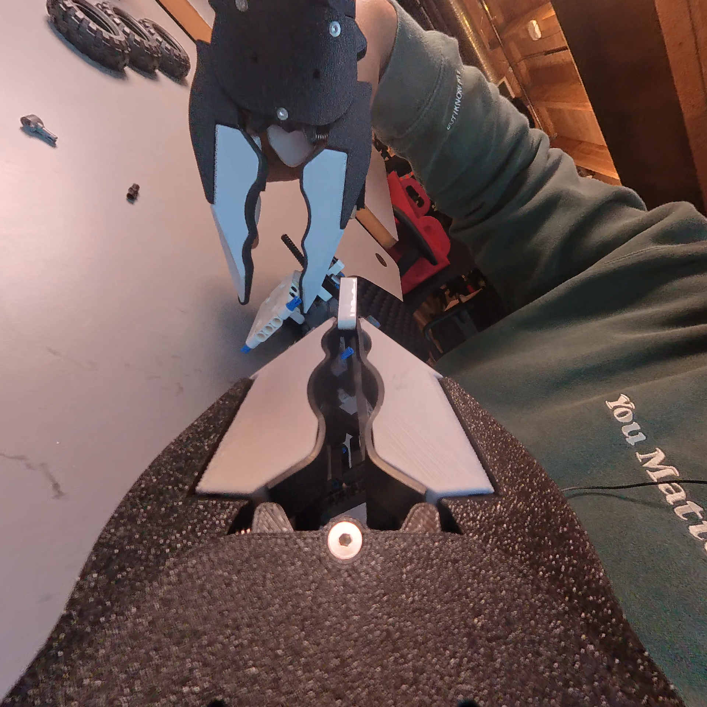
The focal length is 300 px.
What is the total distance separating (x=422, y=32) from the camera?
22.1 cm

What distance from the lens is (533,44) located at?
14.407 feet

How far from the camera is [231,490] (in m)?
0.064

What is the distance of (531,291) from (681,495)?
0.237 meters

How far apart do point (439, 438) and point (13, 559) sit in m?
0.146

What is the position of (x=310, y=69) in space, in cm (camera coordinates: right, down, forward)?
(-2.2, -14.3, 14.9)

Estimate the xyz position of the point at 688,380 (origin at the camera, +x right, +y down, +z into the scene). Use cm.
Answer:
(25.4, 2.1, 22.4)

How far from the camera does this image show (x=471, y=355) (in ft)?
1.220

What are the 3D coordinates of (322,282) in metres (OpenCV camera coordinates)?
(-0.021, -0.048, 0.200)

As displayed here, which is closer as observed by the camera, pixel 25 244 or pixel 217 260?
pixel 25 244

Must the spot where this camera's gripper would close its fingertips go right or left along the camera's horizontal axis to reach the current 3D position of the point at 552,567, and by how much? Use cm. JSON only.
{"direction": "right", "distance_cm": 3.5}

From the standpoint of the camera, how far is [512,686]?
0.038 meters

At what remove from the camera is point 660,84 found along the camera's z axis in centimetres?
281.5

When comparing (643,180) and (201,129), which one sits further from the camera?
(643,180)

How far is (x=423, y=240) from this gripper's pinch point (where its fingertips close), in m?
0.915

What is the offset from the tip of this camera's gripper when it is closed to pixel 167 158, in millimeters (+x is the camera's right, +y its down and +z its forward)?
(-172, -166, 122)

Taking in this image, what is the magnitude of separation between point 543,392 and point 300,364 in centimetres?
26.8

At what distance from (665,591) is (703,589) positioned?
17 mm

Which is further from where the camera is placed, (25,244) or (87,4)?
(87,4)

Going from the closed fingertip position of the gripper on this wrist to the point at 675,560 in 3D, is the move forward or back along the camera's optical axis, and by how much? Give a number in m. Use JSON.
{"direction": "forward", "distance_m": 0.022}

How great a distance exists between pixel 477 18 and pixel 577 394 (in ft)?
23.273

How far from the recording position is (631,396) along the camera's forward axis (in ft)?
0.776

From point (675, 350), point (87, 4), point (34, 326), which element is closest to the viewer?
point (34, 326)

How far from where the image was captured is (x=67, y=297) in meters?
0.154

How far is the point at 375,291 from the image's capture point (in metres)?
0.441

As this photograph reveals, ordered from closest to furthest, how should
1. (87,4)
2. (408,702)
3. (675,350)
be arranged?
(408,702)
(675,350)
(87,4)
